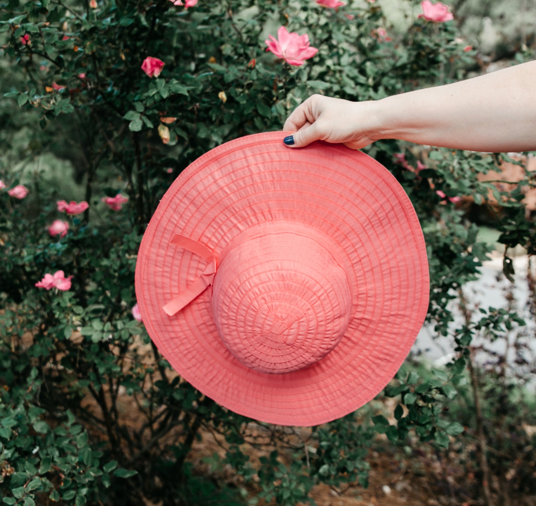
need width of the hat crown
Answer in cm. 18.0 centimetres.
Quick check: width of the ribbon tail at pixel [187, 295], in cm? 1.8 centimetres.
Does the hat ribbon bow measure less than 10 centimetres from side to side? Yes.
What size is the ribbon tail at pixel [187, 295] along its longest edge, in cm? 8.5 centimetres.
